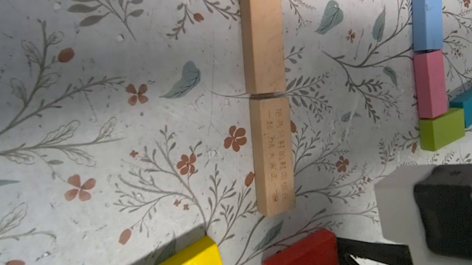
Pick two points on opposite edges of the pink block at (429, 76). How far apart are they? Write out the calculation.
Real size ≈ 6.1 cm
Opposite edges: (427, 52), (434, 118)
Size in the image = √((434 - 427)² + (118 - 52)²) = 66 px
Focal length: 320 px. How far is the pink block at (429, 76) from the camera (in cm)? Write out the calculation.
Depth = focal length × real size / size in the image = 320 × 6.1 / 66 = 29.6 cm
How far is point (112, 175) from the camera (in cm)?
17.1
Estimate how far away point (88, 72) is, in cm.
16.4
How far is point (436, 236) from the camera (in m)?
0.136
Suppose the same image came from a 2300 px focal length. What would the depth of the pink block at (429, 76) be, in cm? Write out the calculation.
Depth = focal length × real size / size in the image = 2300 × 6.1 / 66 = 212.6 cm
